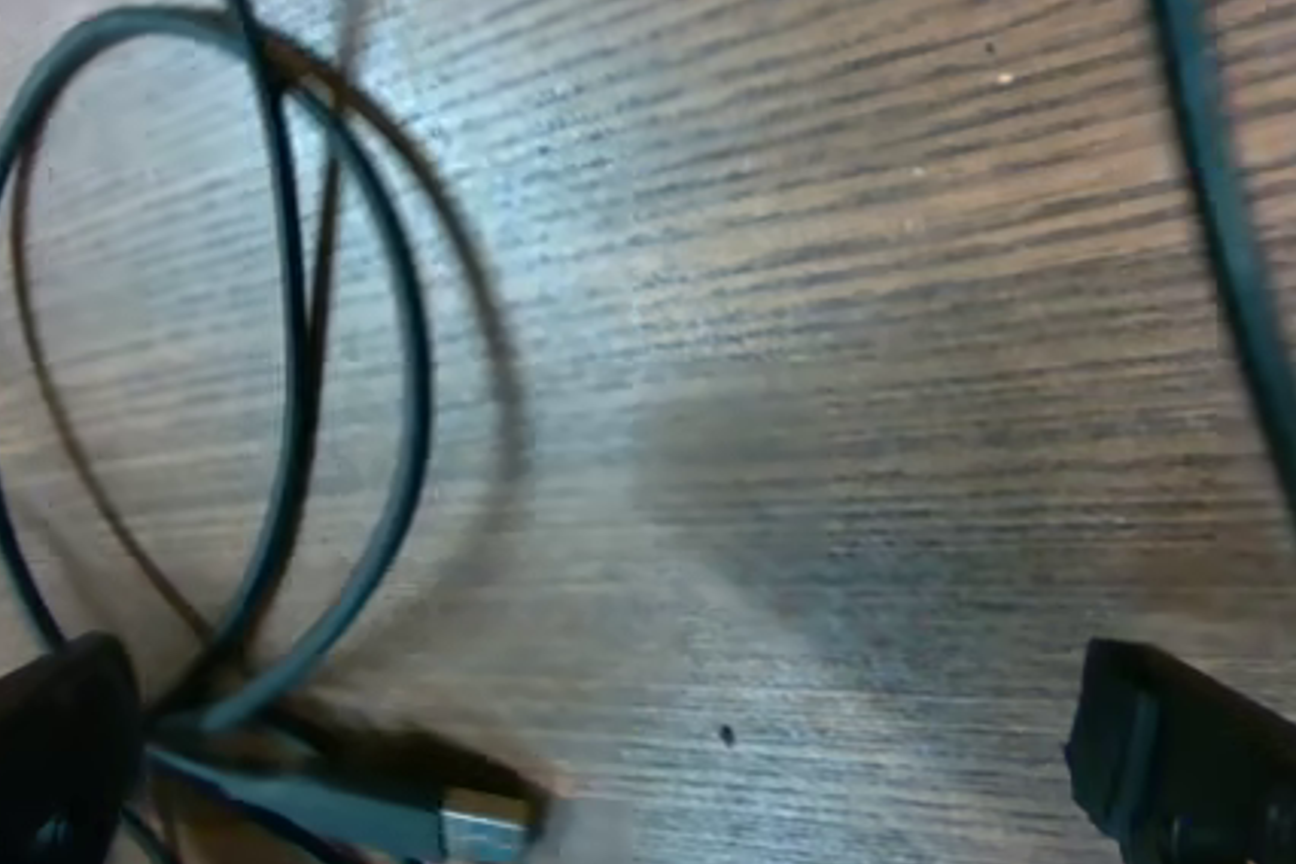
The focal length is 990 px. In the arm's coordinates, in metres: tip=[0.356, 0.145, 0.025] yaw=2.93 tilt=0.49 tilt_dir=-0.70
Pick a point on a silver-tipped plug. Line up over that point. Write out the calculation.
Silver-tipped plug: at (457, 825)
Spot straight below the gripper: (744, 543)
Gap right in the picture ≈ -0.045 m
Gap up in the picture ≈ -0.055 m
Picture right, in the arm's axes = (cos(yaw), sin(yaw)) = (cos(2.93), sin(2.93)) = (-0.978, 0.210)
Picture up, in the arm's axes = (-sin(yaw), cos(yaw)) = (-0.210, -0.978)
Move = gap right × picture right + gap up × picture up = -0.045 × (-0.978, 0.210) + (-0.055) × (-0.210, -0.978) = (0.056, 0.044) m
New position = tip + move = (0.356, 0.145) + (0.056, 0.044) = (0.412, 0.189) m
Distance to move = √(0.056² + 0.044²) = 0.071 m
Lined up to begin with (within 0.02 m)? 0.071 ≥ 0.02, so no
